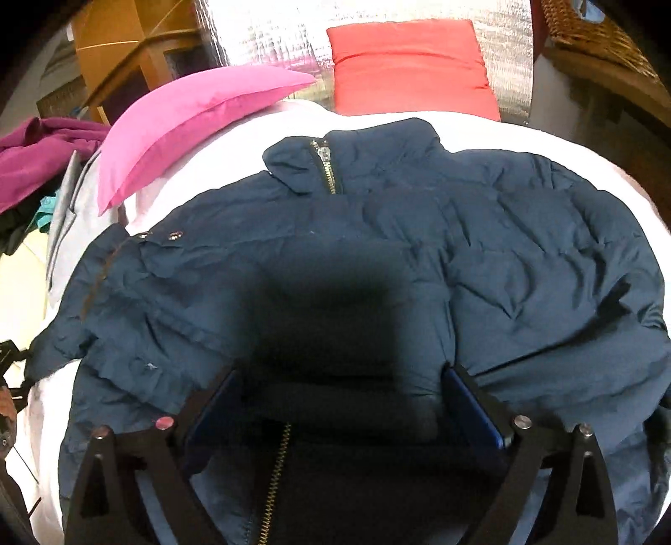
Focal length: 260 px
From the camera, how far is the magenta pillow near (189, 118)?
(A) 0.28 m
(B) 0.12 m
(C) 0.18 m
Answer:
(A) 0.28 m
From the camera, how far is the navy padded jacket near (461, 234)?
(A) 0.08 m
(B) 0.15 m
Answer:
(B) 0.15 m
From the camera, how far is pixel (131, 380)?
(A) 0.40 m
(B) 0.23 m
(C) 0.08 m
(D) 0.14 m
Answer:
(D) 0.14 m
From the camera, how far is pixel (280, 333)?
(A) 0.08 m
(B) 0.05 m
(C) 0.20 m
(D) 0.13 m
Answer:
(D) 0.13 m
